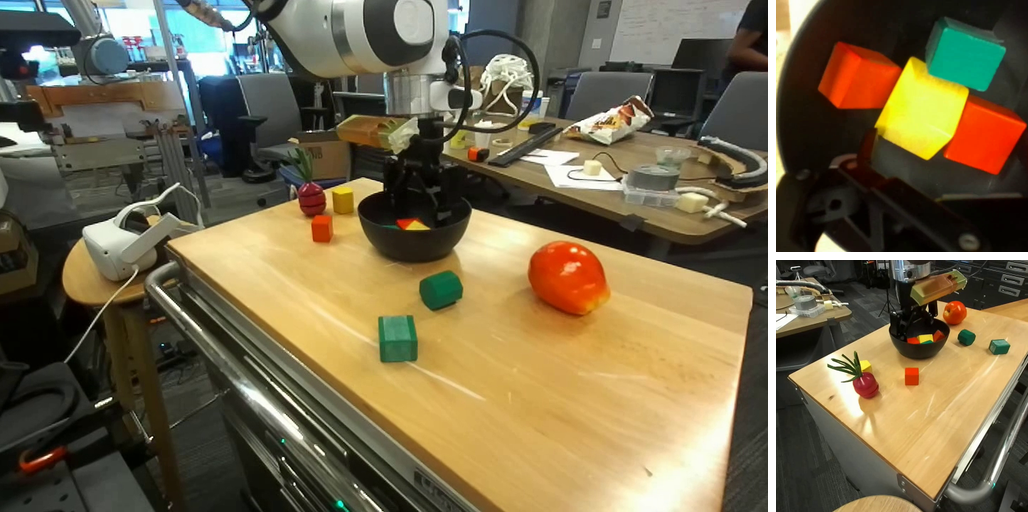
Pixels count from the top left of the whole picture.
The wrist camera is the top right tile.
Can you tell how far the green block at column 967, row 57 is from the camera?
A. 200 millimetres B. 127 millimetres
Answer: B
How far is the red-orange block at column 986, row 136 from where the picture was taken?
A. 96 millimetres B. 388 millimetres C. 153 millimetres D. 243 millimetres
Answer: C
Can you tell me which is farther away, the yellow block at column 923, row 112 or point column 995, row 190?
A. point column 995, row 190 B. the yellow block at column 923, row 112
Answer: A
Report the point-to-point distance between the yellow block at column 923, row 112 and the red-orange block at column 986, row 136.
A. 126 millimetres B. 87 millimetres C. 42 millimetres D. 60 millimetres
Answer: C
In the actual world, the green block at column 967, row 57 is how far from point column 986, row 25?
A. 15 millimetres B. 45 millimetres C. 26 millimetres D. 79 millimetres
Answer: B
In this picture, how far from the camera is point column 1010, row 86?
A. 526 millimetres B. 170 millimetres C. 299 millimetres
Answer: B
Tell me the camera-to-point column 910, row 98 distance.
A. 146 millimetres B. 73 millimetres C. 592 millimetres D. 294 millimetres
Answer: A
